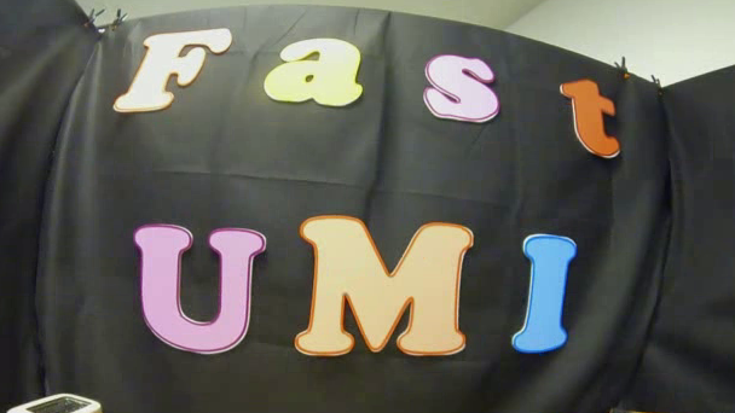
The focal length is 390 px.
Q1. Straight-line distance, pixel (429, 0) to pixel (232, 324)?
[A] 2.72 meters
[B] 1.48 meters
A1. B

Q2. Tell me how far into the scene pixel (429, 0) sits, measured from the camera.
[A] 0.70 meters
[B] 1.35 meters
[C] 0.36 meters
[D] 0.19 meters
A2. B

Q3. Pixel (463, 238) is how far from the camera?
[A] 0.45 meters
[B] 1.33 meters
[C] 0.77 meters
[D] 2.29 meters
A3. C

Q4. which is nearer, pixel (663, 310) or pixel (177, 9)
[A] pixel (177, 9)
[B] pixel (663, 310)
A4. B

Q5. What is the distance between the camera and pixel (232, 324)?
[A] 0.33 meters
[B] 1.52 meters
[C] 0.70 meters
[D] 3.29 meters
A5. C

